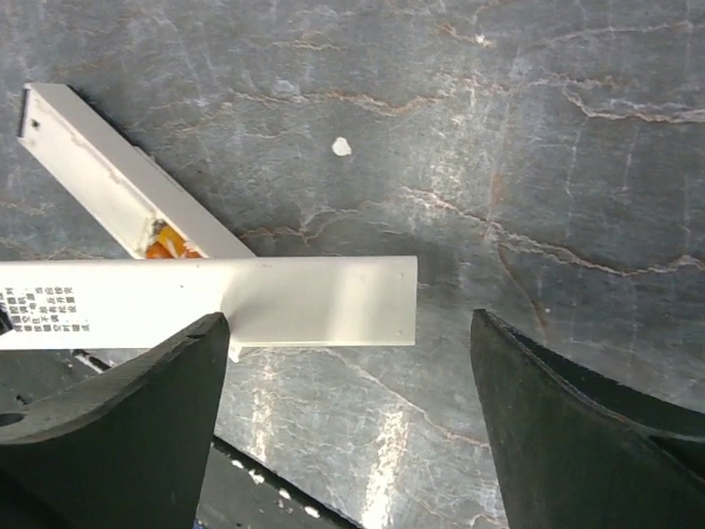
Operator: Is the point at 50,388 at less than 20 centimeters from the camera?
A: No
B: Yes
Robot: A: No
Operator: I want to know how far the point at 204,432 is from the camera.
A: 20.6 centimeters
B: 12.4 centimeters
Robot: B: 12.4 centimeters
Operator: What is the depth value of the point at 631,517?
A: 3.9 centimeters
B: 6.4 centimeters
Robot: B: 6.4 centimeters
